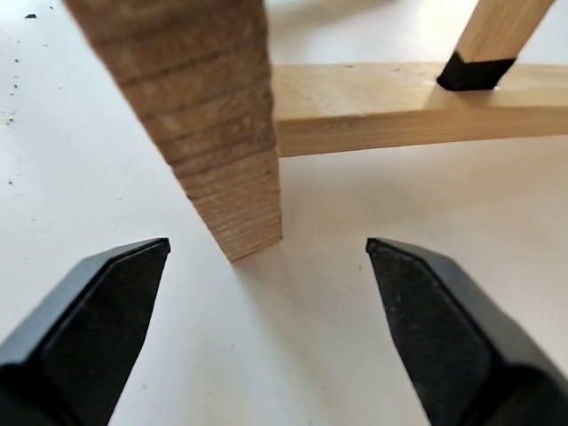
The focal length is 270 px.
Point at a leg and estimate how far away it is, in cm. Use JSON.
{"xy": [188, 62], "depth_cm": 3.8}
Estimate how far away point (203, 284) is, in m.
0.10
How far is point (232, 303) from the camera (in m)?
0.10
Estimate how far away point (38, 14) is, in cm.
17.7
